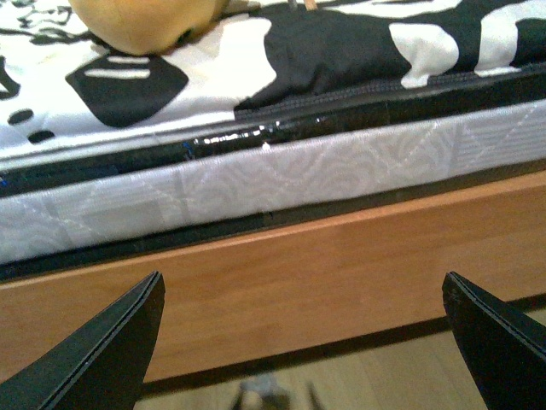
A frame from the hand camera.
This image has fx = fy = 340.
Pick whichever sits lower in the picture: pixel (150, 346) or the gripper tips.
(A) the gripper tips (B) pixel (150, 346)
(B)
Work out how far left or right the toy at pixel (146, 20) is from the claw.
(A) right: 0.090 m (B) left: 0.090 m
(B)
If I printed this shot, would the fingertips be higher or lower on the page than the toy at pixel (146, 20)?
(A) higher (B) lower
(B)
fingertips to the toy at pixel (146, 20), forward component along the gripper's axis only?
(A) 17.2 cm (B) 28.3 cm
(A)
